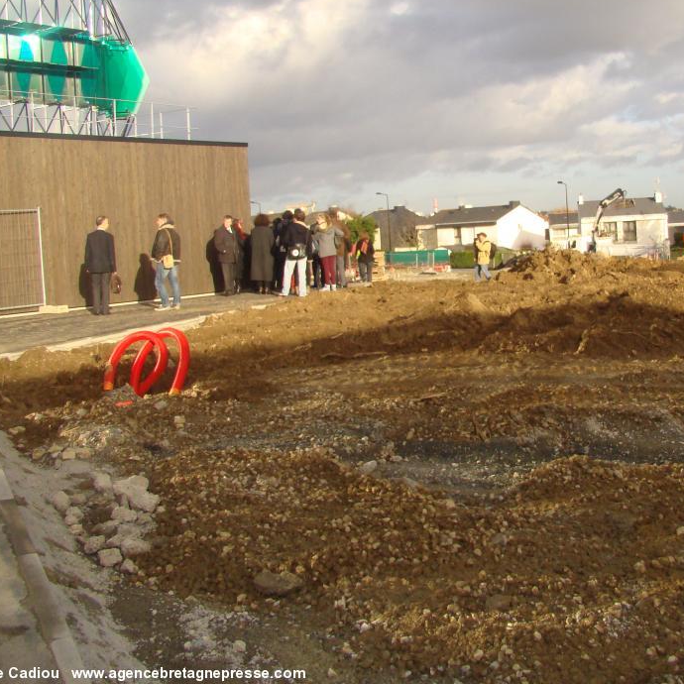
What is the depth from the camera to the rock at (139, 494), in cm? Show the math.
Edge pixels: (120, 478), (155, 510)
Physical size across the view ≈ 30.3 cm
Apparent size = √((155 - 120)² + (510 - 478)²) = 47 px
Focal length ≈ 820 px
Depth = focal length · physical size / apparent size = 820 · 30.3 / 47 = 528.6 cm
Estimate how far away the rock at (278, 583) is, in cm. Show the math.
Edge pixels: (252, 581), (303, 585)
Physical size across the view ≈ 25.2 cm
Apparent size = √((303 - 252)² + (585 - 581)²) = 51 px
Depth = focal length · physical size / apparent size = 820 · 25.2 / 51 = 405.2 cm
